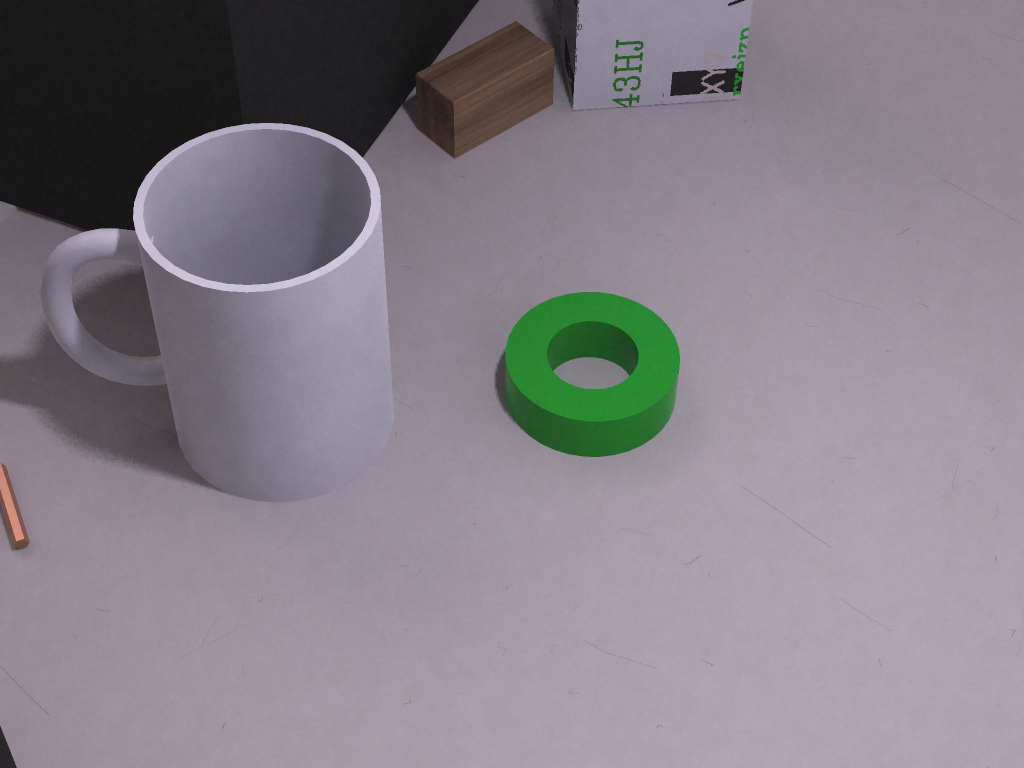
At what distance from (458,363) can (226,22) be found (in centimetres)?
14.9

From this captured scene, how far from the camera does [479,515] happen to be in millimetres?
604

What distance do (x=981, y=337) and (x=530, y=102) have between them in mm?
205

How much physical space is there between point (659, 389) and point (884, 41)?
243mm

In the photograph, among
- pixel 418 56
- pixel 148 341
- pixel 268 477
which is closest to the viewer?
pixel 268 477

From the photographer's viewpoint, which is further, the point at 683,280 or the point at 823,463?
the point at 683,280

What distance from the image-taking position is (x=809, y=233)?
2.279 ft

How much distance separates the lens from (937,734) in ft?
1.805

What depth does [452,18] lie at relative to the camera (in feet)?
2.501

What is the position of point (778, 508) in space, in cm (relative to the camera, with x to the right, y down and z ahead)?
(9.0, 4.2, 60.7)

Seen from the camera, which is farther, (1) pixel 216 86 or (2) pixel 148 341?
(2) pixel 148 341

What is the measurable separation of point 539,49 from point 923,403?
0.696ft

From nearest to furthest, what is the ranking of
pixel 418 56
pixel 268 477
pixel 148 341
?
pixel 268 477, pixel 148 341, pixel 418 56

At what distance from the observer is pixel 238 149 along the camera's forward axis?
582 millimetres

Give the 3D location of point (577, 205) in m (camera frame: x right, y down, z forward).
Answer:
(0.026, -0.070, 0.704)

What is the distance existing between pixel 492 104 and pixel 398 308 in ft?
0.337

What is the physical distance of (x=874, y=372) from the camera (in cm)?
64.8

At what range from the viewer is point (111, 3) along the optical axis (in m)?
0.593

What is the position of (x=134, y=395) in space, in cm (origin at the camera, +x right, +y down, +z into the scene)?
(-13.4, 0.4, 63.7)

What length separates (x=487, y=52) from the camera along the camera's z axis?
0.719m

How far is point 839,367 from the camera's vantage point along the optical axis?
2.129 feet

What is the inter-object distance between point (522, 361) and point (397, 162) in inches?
5.29
